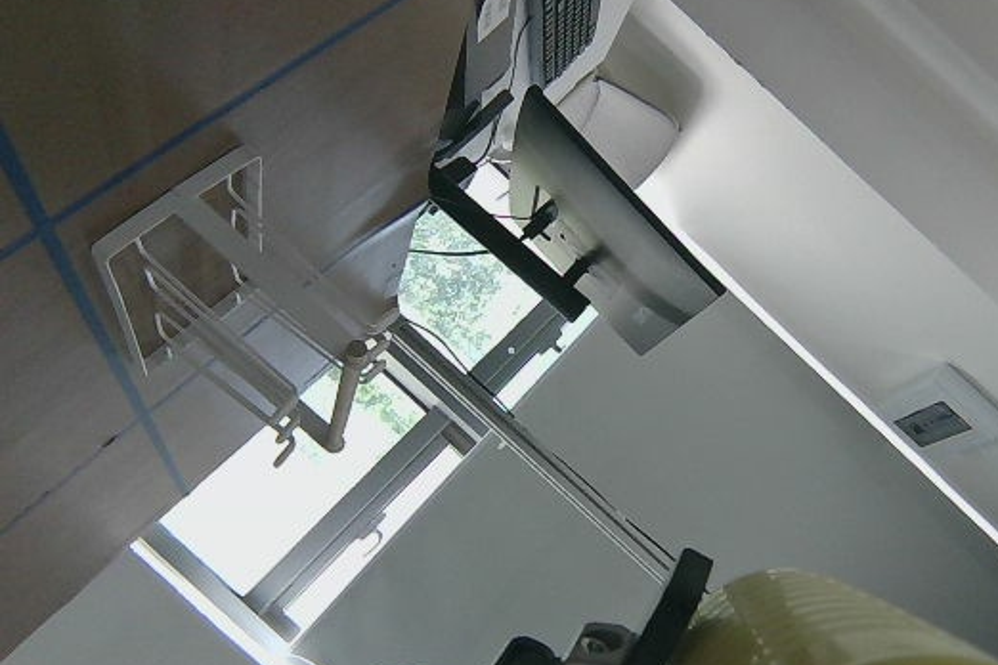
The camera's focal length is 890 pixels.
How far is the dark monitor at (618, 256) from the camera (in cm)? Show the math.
Actual size ≈ 31.2 cm
Opposite edges: (513, 143), (681, 324)
Apparent size = sqrt((681 - 513)^2 + (324 - 143)^2) = 247 px
Depth = focal length * actual size / apparent size = 890 * 31.2 / 247 = 112.4 cm
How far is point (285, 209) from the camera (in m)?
0.790
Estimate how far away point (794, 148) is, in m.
2.339
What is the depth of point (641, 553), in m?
1.380
